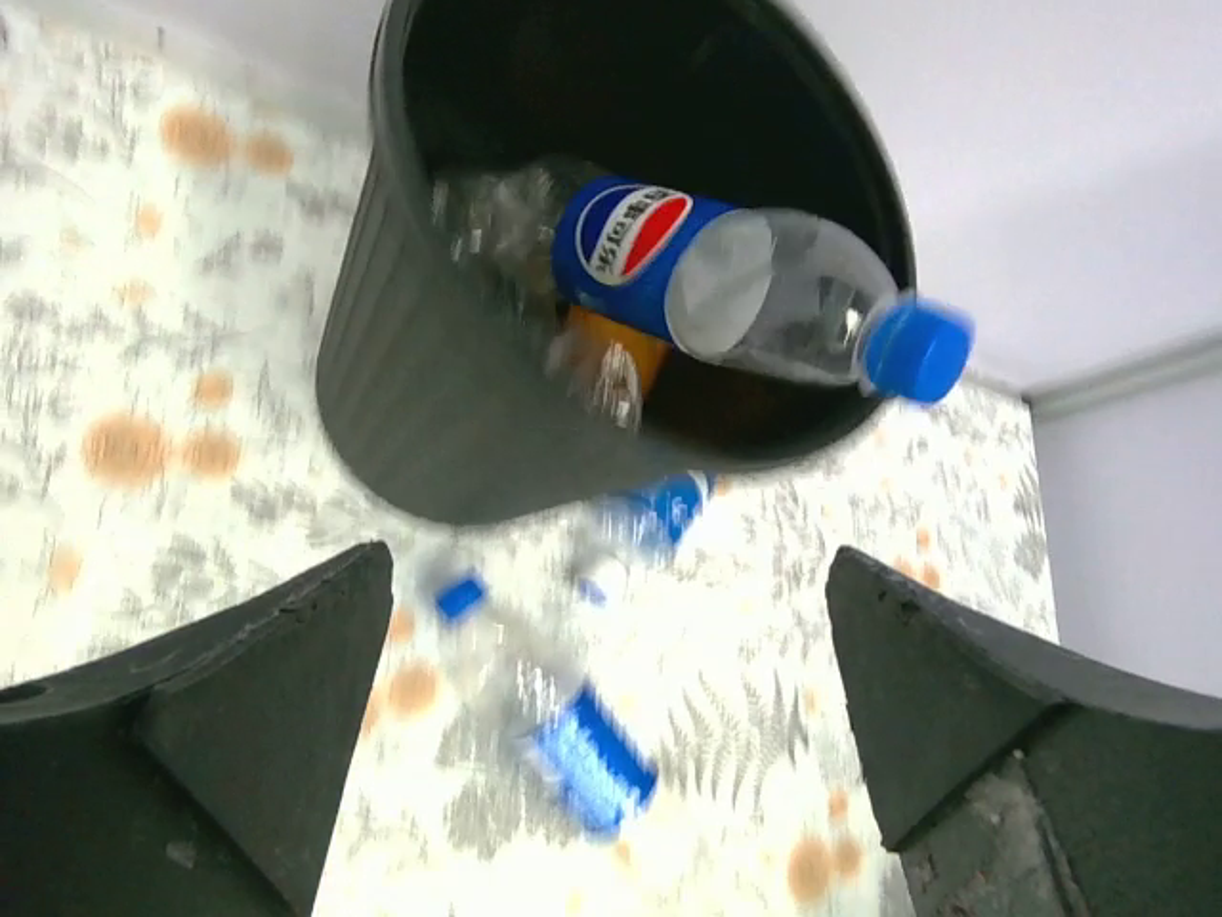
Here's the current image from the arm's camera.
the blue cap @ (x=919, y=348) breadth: 1.2 inches.
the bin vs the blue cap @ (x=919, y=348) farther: The bin.
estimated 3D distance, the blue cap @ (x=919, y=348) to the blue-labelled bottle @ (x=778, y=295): 1.8 inches.
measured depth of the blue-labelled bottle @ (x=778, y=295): 9.4 inches.
